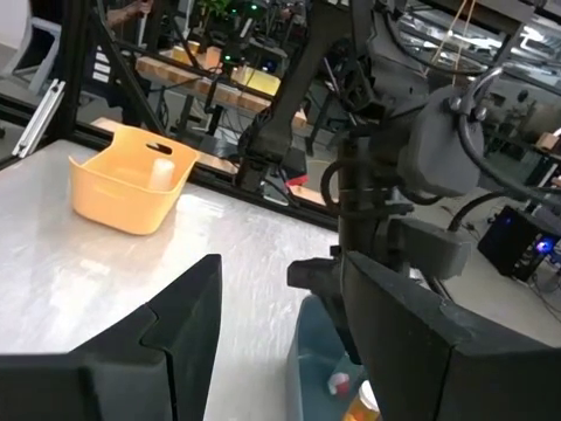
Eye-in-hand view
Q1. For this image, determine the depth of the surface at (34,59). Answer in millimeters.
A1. 686 mm

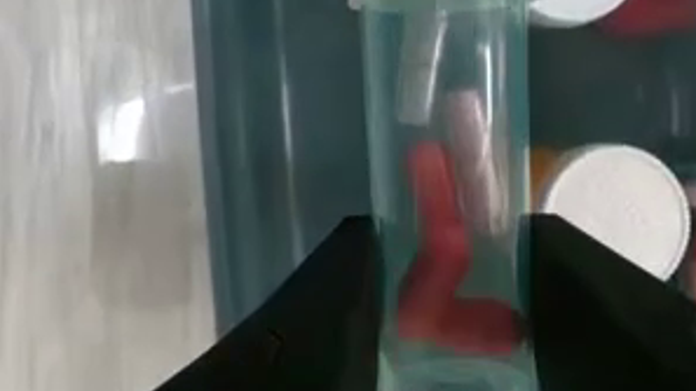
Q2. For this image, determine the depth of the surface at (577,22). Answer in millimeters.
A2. 123 mm

